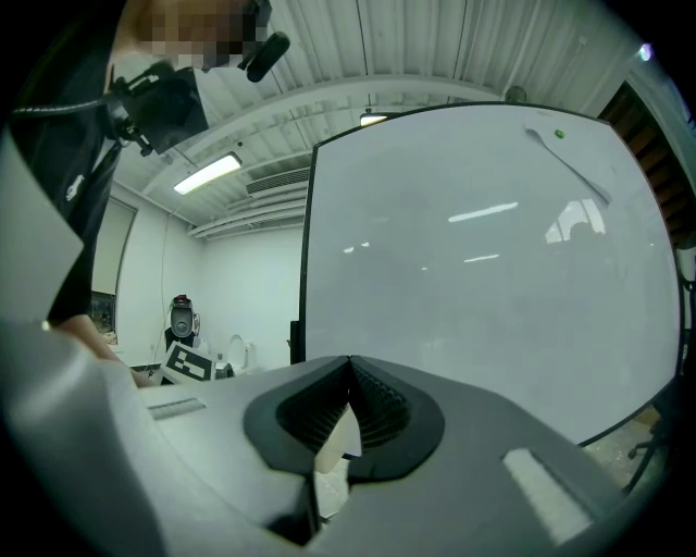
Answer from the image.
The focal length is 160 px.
distance from camera to the spot at pixel x=271, y=187: 6ft
sensor-to-spot at pixel x=394, y=353 distance: 1ft
depth at the spot at pixel x=230, y=232: 9ft
the spot at pixel x=458, y=274 depth value: 1ft
